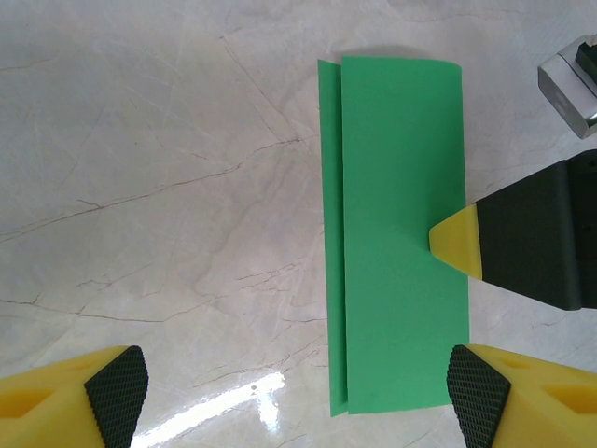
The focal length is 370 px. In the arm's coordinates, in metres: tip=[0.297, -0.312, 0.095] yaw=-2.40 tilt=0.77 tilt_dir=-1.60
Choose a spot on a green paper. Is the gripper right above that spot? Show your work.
Green paper: pixel (407, 299)
Spot straight below the gripper: (194, 319)
Offset right in the image ≈ 0.125 m
Offset up in the image ≈ 0.000 m
Image right, in the arm's axes = (cos(yaw), sin(yaw)) = (cos(-2.40), sin(-2.40)) = (-0.737, -0.675)
Image up, in the arm's axes = (-sin(yaw), cos(yaw)) = (0.675, -0.737)
Move = offset right * image right + offset up * image up = 0.125 * (-0.737, -0.675) + 0.000 * (0.675, -0.737) = (-0.092, -0.084) m
Goal = tip + move = (0.297, -0.312) + (-0.092, -0.084) = (0.205, -0.396) m
Distance to move = sqrt((-0.092)^2 + (-0.084)^2) = 0.125 m
Lined up (within 0.02 m)? 0.125 >= 0.02, so no
